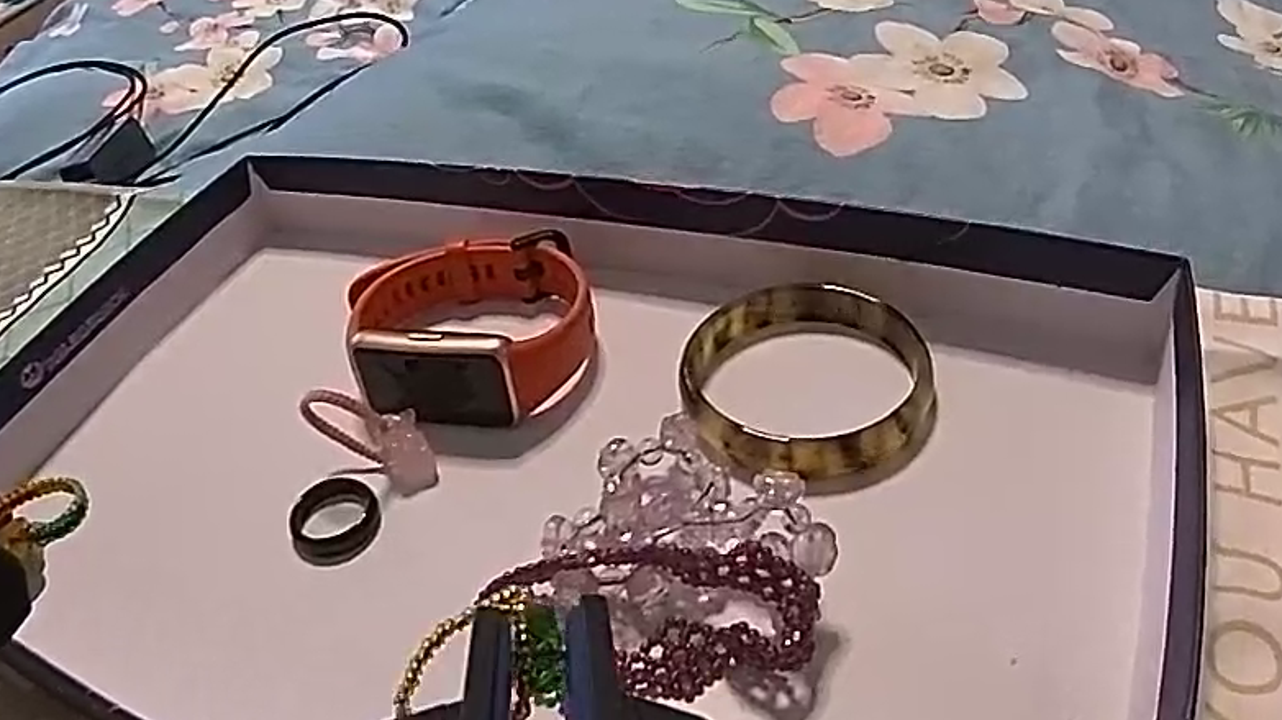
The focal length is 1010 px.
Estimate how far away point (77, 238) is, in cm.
39.6
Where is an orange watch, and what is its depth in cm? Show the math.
Pixel: (454, 374)
Edges: (348, 351), (593, 320)
Apparent size = sqrt((593 - 348)^2 + (351 - 320)^2) = 247 px
Real size ≈ 6.2 cm
Distance = focal length * real size / apparent size = 1010 * 6.2 / 247 = 25.4 cm
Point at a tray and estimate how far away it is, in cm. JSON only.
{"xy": [1018, 583], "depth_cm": 18.7}
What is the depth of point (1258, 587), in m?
0.168
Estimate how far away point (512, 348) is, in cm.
23.9
